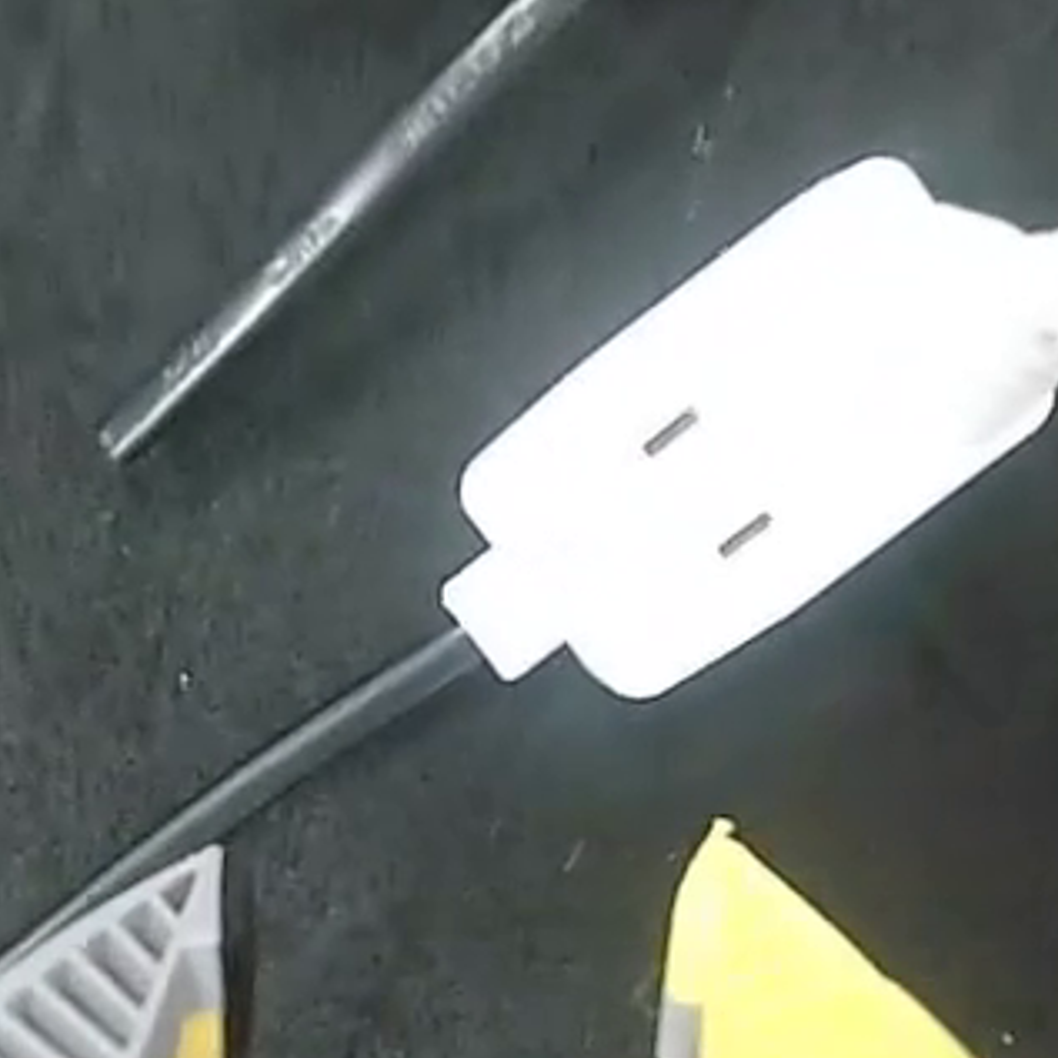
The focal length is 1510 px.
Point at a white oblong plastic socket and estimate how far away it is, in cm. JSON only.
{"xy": [755, 478], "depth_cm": 13.7}
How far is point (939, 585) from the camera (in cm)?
16.0
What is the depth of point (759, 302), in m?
0.135
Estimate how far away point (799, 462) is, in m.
0.136
